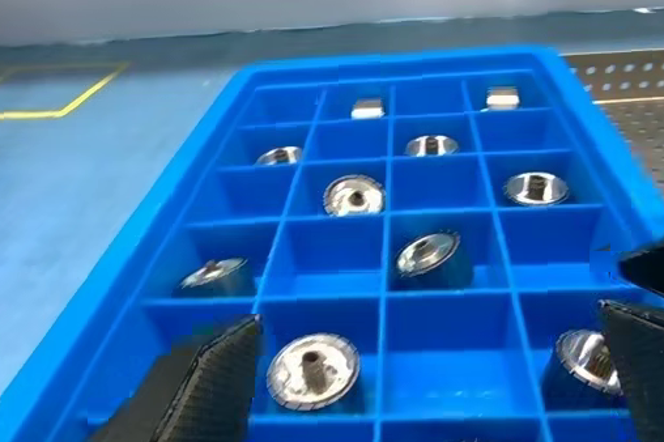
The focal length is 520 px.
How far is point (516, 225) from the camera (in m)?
0.24
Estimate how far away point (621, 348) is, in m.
0.10
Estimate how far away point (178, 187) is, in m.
0.24
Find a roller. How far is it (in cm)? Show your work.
Location: (311, 372)
Edge pixels: (267, 372), (358, 372)
Span in the image = 358 − 267 = 91 px
Physical span ≈ 3.4 cm
Depth = focal length × physical span / span in the image = 520 × 3.4 / 91 = 19.4 cm
